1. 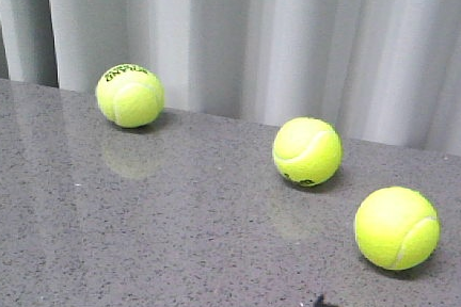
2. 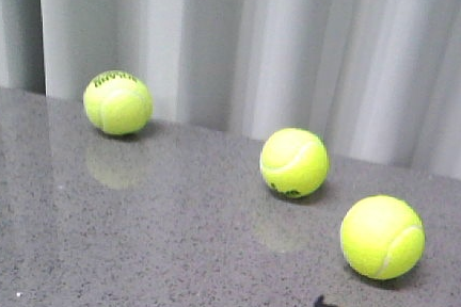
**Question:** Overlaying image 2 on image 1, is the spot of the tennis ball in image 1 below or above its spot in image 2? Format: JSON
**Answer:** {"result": "above"}

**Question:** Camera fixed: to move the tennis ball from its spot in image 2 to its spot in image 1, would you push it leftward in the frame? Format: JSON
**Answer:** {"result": "yes"}

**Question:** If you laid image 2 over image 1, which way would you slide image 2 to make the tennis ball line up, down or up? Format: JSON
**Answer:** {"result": "up"}

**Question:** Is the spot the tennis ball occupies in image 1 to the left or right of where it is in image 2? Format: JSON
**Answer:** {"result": "left"}

